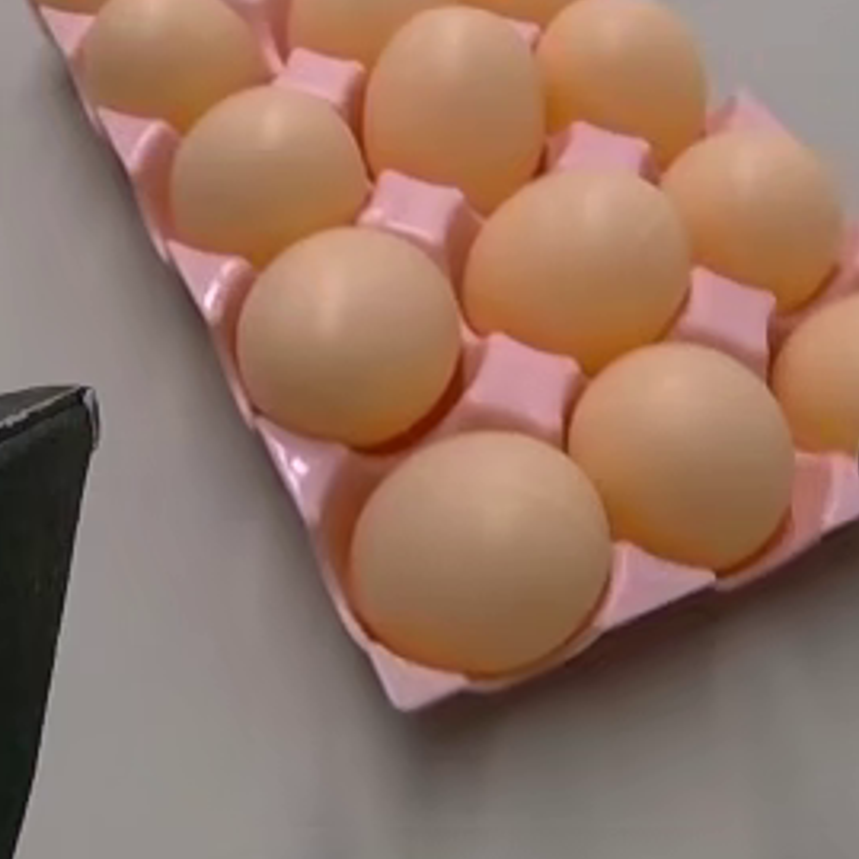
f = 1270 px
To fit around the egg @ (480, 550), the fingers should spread 4.0 cm.
